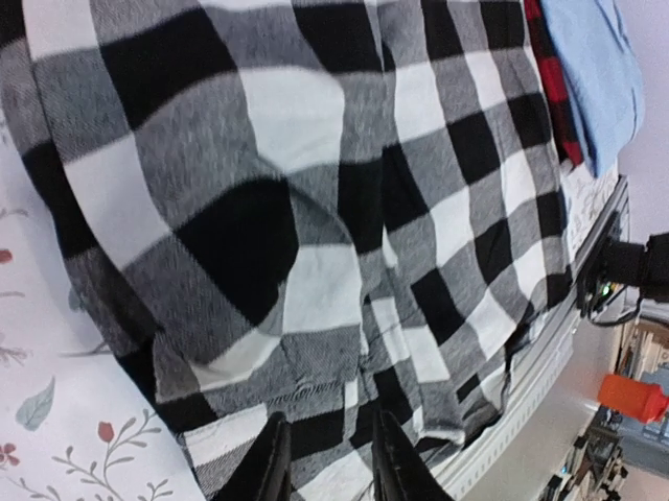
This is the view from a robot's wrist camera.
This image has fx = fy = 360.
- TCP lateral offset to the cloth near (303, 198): left: 1 cm
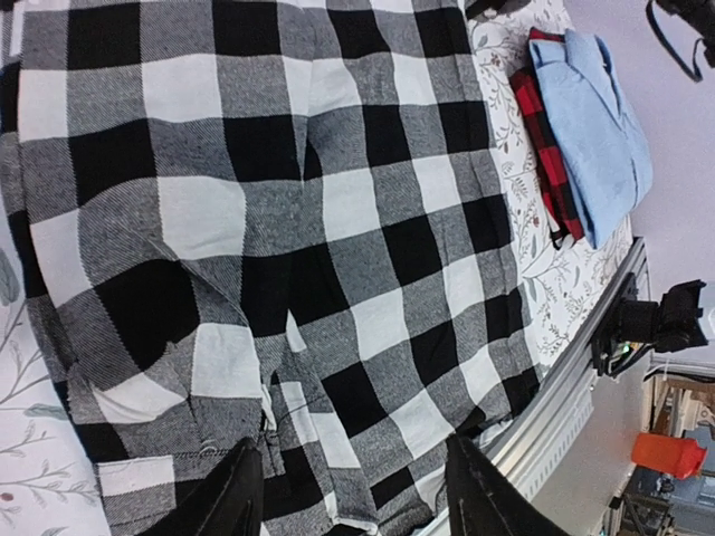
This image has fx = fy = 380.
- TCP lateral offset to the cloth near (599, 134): right: 25 cm
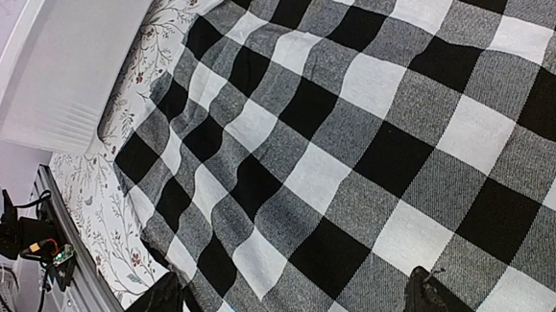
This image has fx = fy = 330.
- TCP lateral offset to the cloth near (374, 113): right: 6 cm
